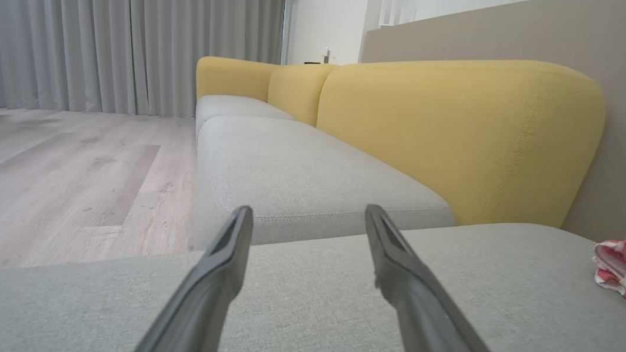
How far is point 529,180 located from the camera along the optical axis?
0.63 m

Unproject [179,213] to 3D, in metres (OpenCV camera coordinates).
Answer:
(-0.539, 0.150, 1.141)

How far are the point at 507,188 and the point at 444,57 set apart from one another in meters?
0.76

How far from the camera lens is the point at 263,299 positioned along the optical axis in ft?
0.79

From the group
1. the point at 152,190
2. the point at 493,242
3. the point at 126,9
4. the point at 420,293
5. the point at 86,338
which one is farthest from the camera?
the point at 126,9

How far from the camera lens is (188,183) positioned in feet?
4.72

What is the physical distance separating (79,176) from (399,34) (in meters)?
1.72

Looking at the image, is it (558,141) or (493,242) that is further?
(558,141)

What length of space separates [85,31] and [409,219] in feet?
11.56

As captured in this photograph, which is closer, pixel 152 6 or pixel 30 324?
pixel 30 324

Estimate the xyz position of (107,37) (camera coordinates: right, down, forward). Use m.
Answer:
(-2.030, -1.379, 2.801)

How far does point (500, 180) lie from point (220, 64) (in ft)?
7.97

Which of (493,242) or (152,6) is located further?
(152,6)

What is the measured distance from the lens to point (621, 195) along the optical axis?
0.66 meters

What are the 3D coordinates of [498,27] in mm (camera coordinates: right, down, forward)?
(620, -497, 976)

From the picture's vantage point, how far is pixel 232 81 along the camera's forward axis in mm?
2547

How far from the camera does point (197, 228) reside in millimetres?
576

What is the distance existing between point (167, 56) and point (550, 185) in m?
3.41

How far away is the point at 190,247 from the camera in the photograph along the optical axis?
3.022 feet

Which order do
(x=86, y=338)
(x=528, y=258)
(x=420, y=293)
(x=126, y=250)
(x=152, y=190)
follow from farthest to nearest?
(x=152, y=190) > (x=126, y=250) > (x=528, y=258) > (x=86, y=338) > (x=420, y=293)

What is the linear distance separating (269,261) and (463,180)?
1.918 ft

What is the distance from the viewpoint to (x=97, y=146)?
183.4 cm

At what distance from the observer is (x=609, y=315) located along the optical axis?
0.27m
